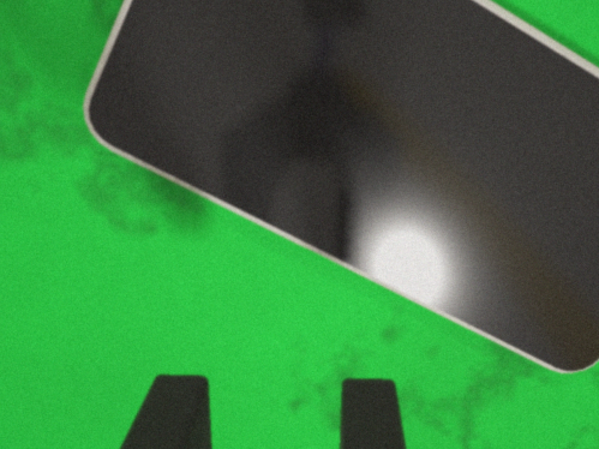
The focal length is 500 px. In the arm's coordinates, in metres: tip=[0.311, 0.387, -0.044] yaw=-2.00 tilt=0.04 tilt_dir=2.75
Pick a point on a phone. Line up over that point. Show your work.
Phone: at (384, 115)
Where the gripper would land: (293, 289)
Offset right in the picture: about 0.023 m
Offset up in the picture: about 0.055 m
Picture right, in the arm's axes = (cos(yaw), sin(yaw)) = (cos(-2.00), sin(-2.00)) = (-0.416, -0.909)
Picture up, in the arm's axes = (-sin(yaw), cos(yaw)) = (0.909, -0.416)
Move = offset right * picture right + offset up * picture up = 0.023 * (-0.416, -0.909) + 0.055 * (0.909, -0.416) = (0.040, -0.044) m
New position = tip + move = (0.311, 0.387) + (0.040, -0.044) = (0.351, 0.343) m
Distance to move = sqrt(0.040^2 + (-0.044)^2) = 0.059 m
Lined up before the move (within 0.02 m)? 0.059 >= 0.02, so no
